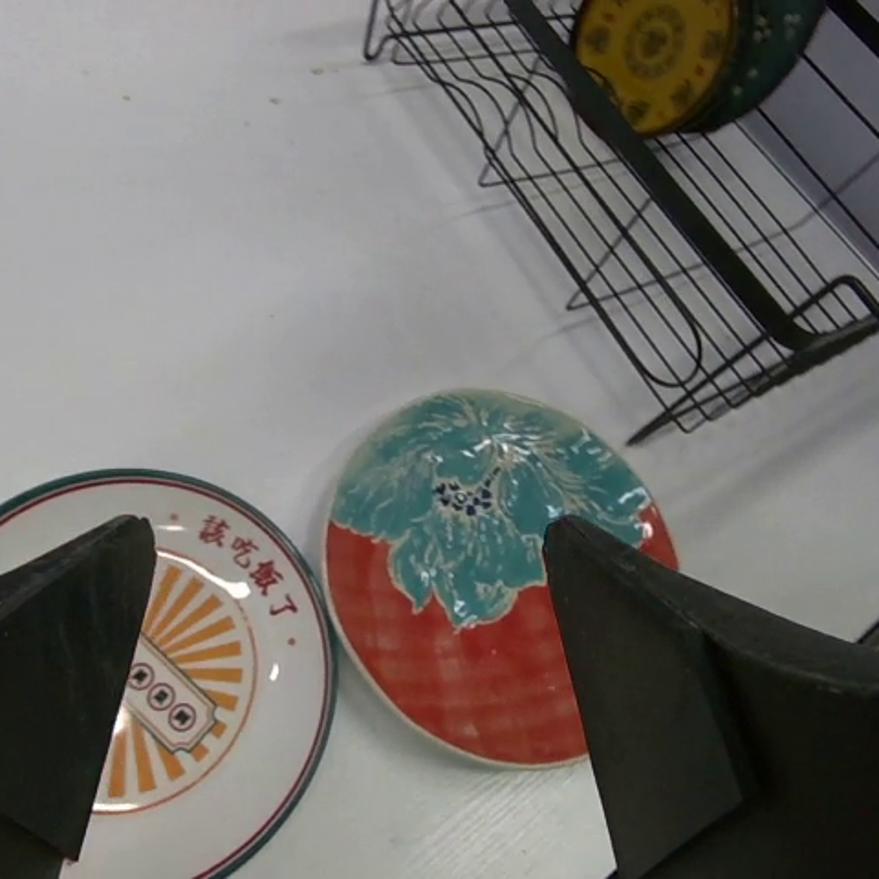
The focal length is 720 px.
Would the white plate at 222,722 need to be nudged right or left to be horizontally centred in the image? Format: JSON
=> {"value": "right"}
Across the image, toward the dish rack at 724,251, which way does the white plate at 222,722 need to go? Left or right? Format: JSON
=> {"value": "right"}
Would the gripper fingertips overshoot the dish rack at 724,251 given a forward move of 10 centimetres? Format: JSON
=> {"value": false}
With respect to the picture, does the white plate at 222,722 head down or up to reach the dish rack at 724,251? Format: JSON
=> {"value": "up"}
